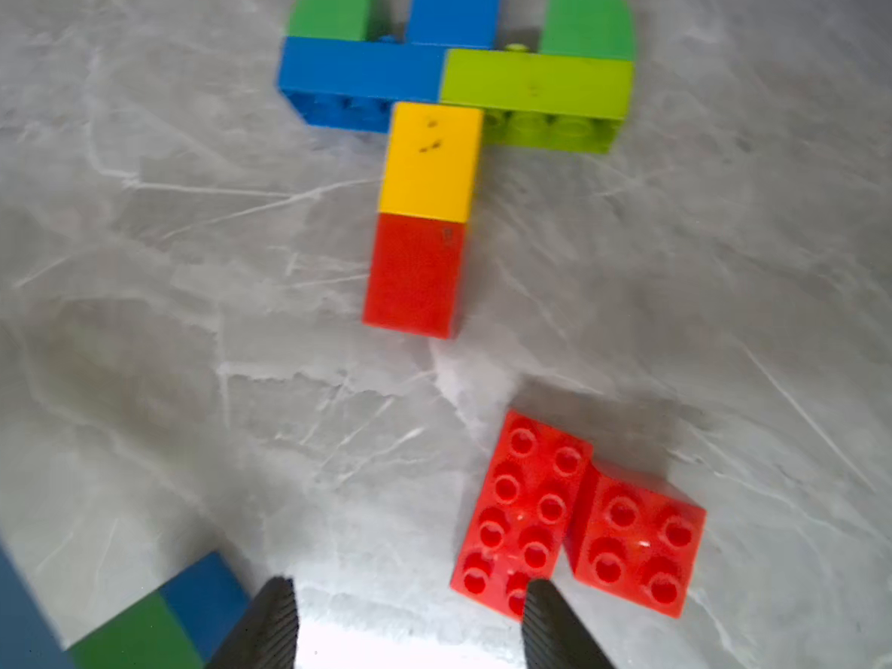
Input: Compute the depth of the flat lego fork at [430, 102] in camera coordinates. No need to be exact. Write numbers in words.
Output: Eighteen centimetres
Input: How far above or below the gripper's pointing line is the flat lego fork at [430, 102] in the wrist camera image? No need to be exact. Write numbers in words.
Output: Up by seven centimetres
